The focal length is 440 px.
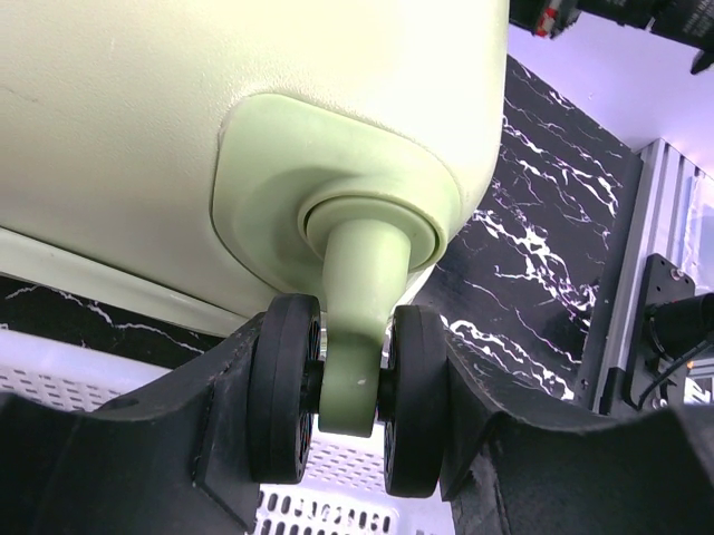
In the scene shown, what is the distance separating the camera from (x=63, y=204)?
138 millimetres

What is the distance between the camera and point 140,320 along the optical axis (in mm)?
306

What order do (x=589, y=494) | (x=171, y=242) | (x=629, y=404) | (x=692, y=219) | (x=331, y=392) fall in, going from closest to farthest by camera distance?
(x=589, y=494) → (x=331, y=392) → (x=171, y=242) → (x=629, y=404) → (x=692, y=219)

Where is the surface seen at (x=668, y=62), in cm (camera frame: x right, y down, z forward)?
(39.5, -26.6, 54.8)

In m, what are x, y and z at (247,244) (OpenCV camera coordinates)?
(-0.036, -0.009, 0.139)

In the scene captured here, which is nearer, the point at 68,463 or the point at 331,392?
the point at 68,463

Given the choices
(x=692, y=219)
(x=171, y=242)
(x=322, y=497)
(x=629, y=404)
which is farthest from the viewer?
(x=692, y=219)

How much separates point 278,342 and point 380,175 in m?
0.051

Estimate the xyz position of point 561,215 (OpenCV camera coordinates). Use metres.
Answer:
(0.233, -0.064, 0.496)

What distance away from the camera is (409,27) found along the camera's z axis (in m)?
0.111

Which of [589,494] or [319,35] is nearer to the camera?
[589,494]

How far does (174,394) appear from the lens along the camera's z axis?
0.074 m

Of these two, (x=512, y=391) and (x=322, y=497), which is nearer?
(x=512, y=391)

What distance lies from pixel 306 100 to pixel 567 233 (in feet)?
1.484

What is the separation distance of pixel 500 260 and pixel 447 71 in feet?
1.140

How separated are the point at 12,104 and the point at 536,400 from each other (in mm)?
144

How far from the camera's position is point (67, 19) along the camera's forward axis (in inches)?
4.04

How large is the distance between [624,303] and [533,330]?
0.141 metres

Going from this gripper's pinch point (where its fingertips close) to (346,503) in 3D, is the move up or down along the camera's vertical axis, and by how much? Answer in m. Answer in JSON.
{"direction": "down", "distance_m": 0.148}

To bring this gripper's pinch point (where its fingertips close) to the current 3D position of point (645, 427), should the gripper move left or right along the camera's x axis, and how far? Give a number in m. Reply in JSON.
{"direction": "right", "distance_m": 0.025}

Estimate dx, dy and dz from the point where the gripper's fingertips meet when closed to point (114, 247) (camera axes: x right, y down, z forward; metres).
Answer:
(-0.086, -0.028, 0.006)

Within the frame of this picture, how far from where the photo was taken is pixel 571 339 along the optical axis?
1.443 ft

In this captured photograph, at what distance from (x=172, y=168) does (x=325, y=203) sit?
0.046 meters

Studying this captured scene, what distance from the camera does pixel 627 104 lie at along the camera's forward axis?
0.605 m

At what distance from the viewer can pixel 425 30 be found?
0.113 m

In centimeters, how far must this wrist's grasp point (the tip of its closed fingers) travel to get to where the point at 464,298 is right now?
27.9

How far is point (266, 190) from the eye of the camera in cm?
12.1
